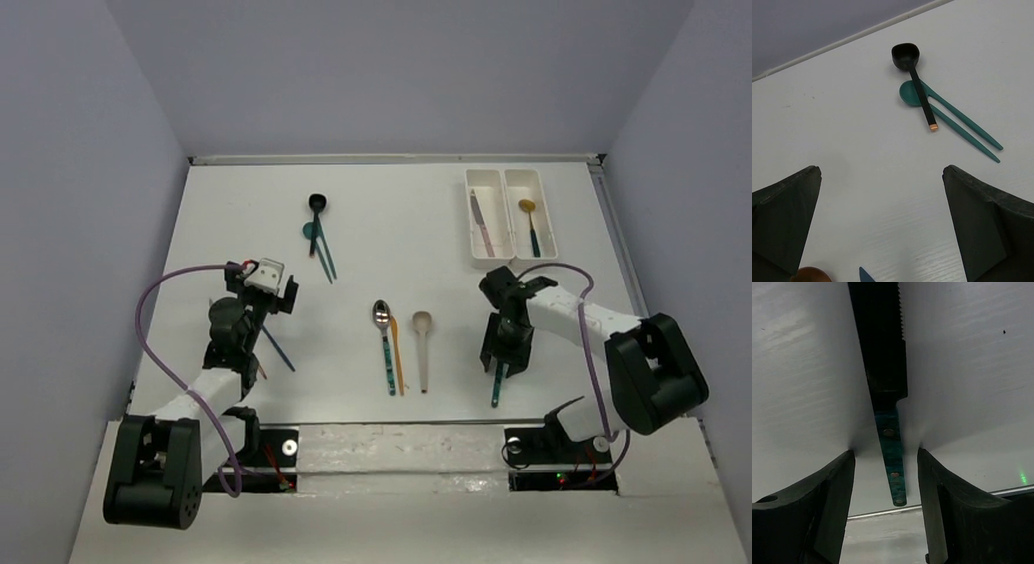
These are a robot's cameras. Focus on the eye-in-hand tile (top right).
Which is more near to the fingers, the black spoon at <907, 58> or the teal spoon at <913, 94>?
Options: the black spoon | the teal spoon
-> the teal spoon
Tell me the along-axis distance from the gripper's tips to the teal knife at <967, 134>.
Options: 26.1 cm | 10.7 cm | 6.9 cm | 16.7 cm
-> 10.7 cm
